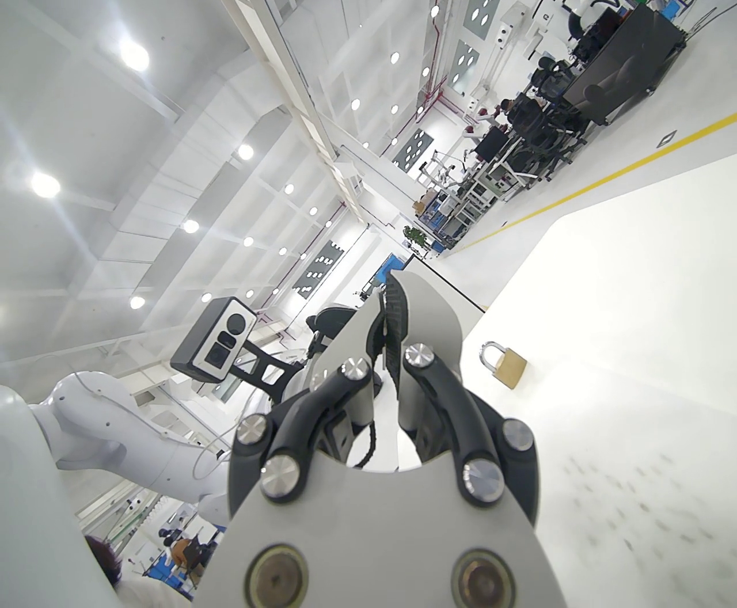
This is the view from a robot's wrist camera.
> distance camera point (x=133, y=182)
Answer in a sentence.
The image puts point (x=133, y=182) at a depth of 2.90 meters.
> Give the depth of point (x=410, y=154) relative to the camera. Answer in a sentence.
The z-distance from the camera to point (x=410, y=154) is 6.79 meters.
> Can you tell me whether point (x=467, y=71) or point (x=611, y=109) is closer to the camera? Answer in a sentence.
Out of point (x=467, y=71) and point (x=611, y=109), closest to the camera is point (x=611, y=109).
> Work out how far point (x=102, y=177) is from the camera's viewpoint. Answer in a sentence.
Point (x=102, y=177) sits 2.61 meters from the camera.
> Give me the range from the camera to point (x=572, y=53). Answer in a sentence.
The distance between the lens and point (x=572, y=53) is 2.75 meters.
> At what distance from the camera does point (x=562, y=23) appear? Answer in a sentence.
Point (x=562, y=23) sits 2.61 meters from the camera.
> Work out how far point (x=562, y=23) is from point (x=133, y=182). Answer in a sentence.
Taking depth into account, point (x=562, y=23) and point (x=133, y=182) are 5.00 meters apart.
> Distance, point (x=410, y=154) to point (x=611, y=109)? Answer in a sentence.
Point (x=410, y=154) and point (x=611, y=109) are 4.57 meters apart.
